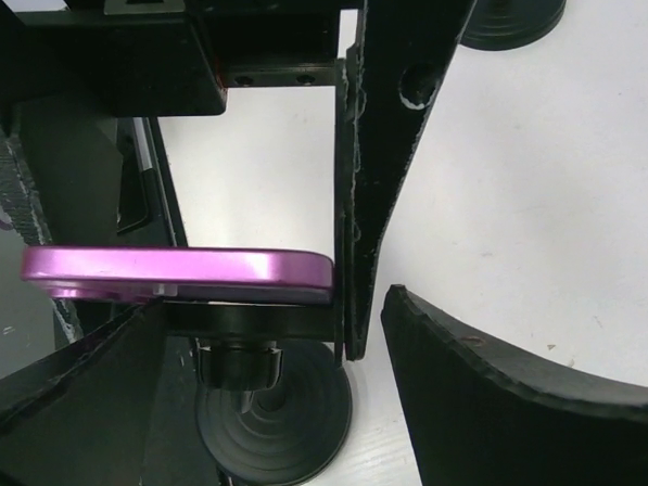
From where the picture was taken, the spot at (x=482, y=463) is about 3.2 in away.
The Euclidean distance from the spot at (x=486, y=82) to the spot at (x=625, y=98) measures 4.2 in.
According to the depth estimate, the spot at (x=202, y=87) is 5.6 in from the camera.
